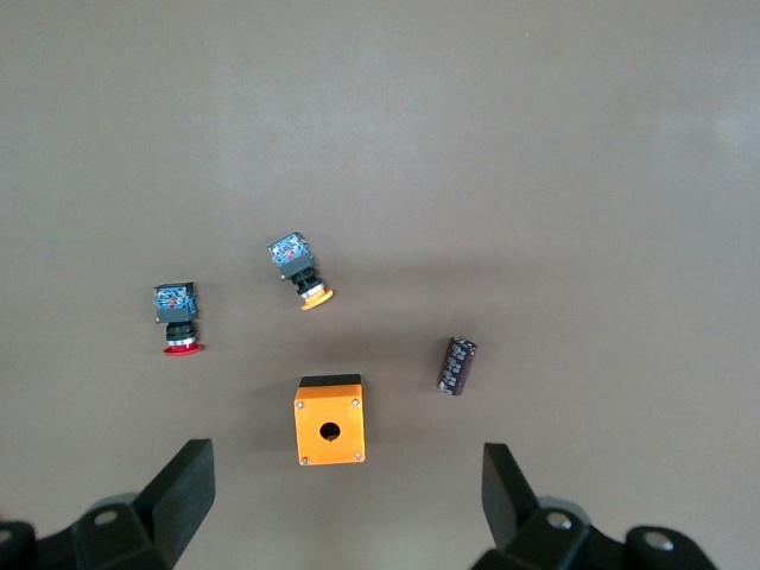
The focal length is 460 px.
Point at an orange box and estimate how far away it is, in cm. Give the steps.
Position in the image: (328, 404)
Endpoints: (326, 377), (331, 463)
Size in pixels = sqrt((331 - 326)**2 + (463 - 377)**2) = 86 px
Real size ~ 9.5 cm
Depth = focal length * real size / size in pixels = 460 * 9.5 / 86 = 50.8 cm
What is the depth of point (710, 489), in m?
0.61
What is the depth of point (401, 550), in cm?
60.4
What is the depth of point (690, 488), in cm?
60.7
